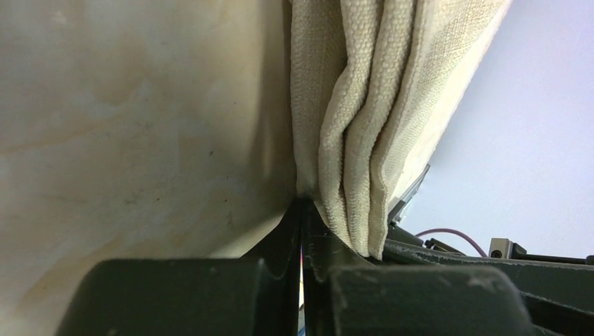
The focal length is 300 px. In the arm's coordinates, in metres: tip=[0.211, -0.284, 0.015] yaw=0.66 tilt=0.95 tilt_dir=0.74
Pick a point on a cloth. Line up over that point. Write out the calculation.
Cloth: at (387, 54)
Where the gripper would land: (294, 203)
Gap right in the picture ~ 0.007 m
Gap up in the picture ~ 0.082 m
Picture right, in the arm's axes = (cos(yaw), sin(yaw)) = (cos(0.66), sin(0.66)) = (0.790, 0.613)
Picture up, in the arm's axes = (-sin(yaw), cos(yaw)) = (-0.613, 0.790)
Move = gap right * picture right + gap up * picture up = 0.007 * (0.790, 0.613) + 0.082 * (-0.613, 0.790) = (-0.045, 0.069) m
New position = tip + move = (0.211, -0.284) + (-0.045, 0.069) = (0.166, -0.215) m
Length of the move = sqrt((-0.045)**2 + 0.069**2) = 0.082 m
Lined up to begin with (within 0.02 m)? 0.082 >= 0.02, so no
